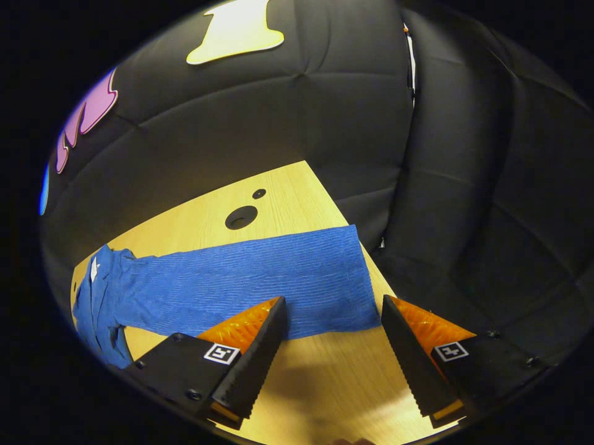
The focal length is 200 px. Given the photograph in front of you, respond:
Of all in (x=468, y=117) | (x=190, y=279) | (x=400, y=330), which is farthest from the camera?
(x=468, y=117)

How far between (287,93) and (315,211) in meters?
0.255

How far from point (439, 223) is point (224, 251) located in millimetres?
557

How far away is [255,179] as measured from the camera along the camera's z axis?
0.386m

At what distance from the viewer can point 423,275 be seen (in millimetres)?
615

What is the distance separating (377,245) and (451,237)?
1.038ft

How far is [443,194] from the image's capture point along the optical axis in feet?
1.358

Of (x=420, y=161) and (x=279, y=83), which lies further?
(x=420, y=161)

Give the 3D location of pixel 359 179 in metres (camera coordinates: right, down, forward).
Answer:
(0.158, -0.128, 0.482)

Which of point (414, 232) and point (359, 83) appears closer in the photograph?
point (359, 83)

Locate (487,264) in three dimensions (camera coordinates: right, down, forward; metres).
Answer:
(0.563, 0.145, 0.373)

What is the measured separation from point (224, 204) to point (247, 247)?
0.479ft

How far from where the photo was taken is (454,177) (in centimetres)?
36.7

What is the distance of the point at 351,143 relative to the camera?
0.399 metres

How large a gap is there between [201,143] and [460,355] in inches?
17.67

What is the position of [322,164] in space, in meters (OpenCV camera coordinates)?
(0.055, -0.149, 0.428)

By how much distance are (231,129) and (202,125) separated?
60 mm

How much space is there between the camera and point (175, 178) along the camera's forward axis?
14.18 inches

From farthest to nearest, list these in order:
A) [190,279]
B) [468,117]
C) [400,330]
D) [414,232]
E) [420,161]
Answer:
[414,232] > [420,161] > [468,117] > [190,279] > [400,330]

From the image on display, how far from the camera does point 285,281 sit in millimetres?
186

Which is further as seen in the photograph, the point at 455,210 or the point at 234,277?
the point at 455,210

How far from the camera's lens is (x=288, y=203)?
0.293 meters

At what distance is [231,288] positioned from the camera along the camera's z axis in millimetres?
190
